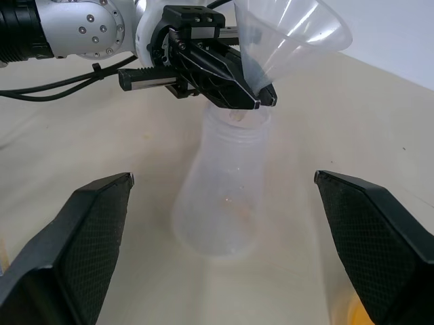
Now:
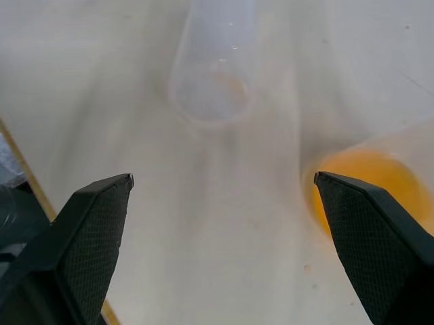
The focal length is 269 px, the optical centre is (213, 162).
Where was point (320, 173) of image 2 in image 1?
on the gripper
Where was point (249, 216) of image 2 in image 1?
out of view
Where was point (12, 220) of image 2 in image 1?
out of view
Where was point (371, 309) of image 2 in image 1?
on the gripper
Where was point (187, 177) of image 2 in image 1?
[211, 314]
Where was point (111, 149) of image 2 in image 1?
[129, 275]
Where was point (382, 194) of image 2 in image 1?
on the gripper
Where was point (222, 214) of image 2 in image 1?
out of view
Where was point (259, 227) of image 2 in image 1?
out of view
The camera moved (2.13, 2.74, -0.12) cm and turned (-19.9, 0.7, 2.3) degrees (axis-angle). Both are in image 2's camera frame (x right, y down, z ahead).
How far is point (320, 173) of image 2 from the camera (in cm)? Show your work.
In image 1: it moves with the camera, so can't triangulate
Estimated depth ≈ 10.3 cm
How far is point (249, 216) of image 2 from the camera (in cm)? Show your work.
In image 1: out of view, so can't triangulate
Estimated depth ≈ 22.0 cm
